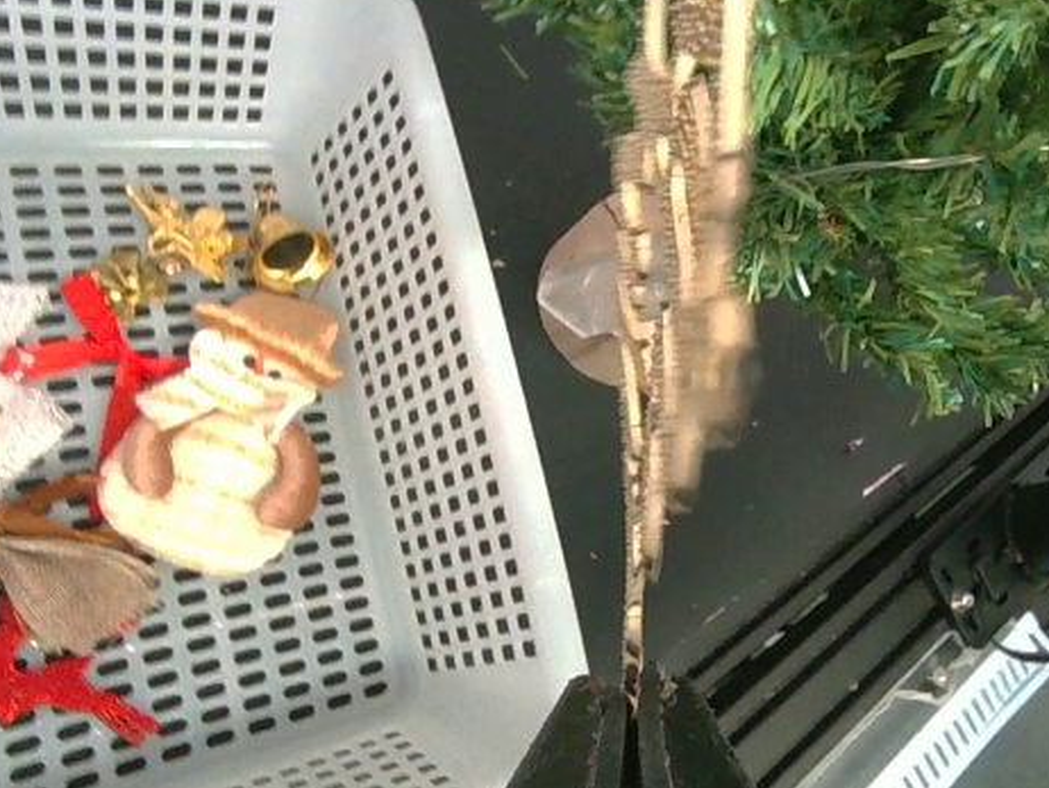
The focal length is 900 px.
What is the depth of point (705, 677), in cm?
47.5
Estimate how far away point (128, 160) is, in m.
0.391
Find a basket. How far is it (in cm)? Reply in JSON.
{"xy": [350, 698], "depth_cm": 38.1}
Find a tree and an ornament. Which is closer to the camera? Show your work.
Tree: pixel (1013, 51), depth ≈ 22.3 cm
Ornament: pixel (210, 482), depth ≈ 36.0 cm
Compare the depths: 22.3 < 36.0
Answer: tree
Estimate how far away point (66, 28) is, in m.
0.341
